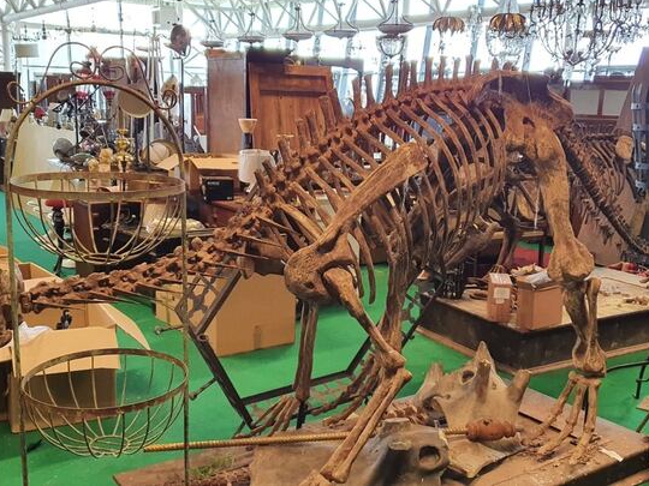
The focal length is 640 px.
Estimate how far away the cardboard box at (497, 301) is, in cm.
440.6
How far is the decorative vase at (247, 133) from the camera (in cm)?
570.3
